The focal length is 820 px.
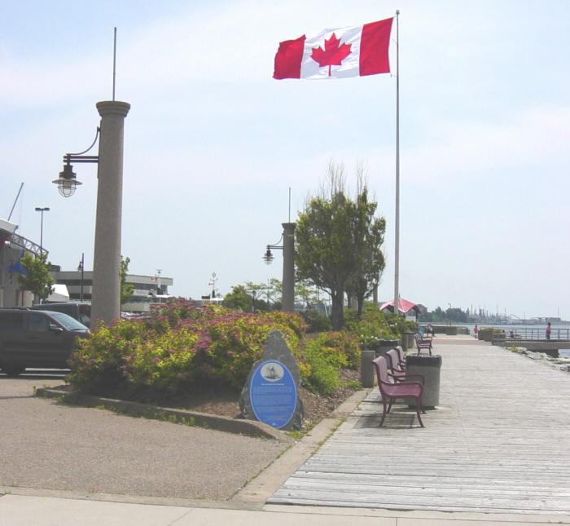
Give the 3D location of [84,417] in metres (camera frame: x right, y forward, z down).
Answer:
(-2.91, 11.84, 2.24)

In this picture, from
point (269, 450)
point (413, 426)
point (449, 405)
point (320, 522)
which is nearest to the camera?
point (320, 522)

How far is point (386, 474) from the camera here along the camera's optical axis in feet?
28.3

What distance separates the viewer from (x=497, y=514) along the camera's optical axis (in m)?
6.94

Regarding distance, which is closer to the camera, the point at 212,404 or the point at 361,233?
the point at 212,404

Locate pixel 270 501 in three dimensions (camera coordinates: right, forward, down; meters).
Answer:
(-0.13, 7.35, 2.14)

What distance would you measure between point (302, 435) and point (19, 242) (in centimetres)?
4795

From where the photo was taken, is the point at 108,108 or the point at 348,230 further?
the point at 348,230

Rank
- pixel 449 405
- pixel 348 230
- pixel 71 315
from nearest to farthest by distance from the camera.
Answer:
pixel 449 405, pixel 71 315, pixel 348 230

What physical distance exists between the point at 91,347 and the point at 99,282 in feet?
5.69

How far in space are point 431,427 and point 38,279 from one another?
44.5 meters

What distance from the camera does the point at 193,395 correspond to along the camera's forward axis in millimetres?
13211

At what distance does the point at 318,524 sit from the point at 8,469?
11.3ft

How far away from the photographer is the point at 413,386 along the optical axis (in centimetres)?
1275

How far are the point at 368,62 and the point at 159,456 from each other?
19.4 metres

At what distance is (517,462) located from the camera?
9.30 m

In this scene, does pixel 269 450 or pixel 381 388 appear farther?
pixel 381 388

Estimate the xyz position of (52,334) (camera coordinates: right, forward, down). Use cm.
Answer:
(-566, 1989, 174)

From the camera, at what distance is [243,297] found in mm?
60031

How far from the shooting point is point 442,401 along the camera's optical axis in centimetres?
1535

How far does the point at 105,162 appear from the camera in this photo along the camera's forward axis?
15789mm

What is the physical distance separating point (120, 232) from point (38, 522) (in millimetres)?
9761

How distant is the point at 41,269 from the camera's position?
52625 mm
